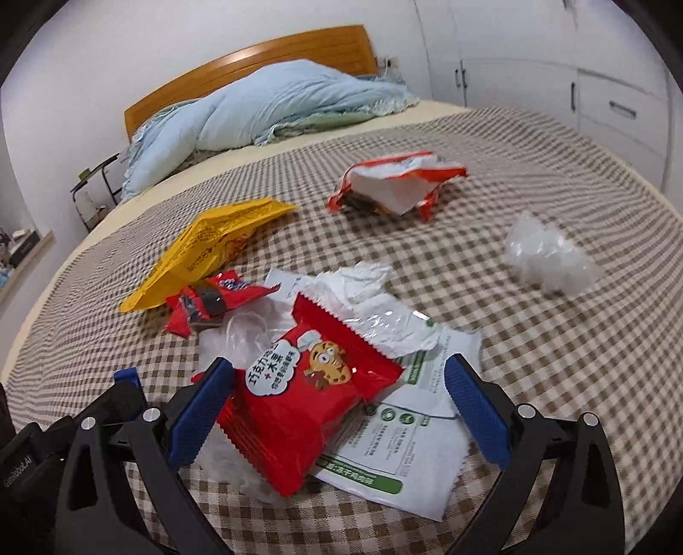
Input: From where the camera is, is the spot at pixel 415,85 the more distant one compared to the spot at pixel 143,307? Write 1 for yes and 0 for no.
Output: 1
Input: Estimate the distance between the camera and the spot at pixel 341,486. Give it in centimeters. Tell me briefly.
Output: That's 8.8 centimetres.
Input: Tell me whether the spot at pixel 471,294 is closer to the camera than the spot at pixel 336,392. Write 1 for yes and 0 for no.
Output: 0
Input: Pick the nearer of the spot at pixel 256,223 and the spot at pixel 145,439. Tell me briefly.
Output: The spot at pixel 145,439 is the nearer one.
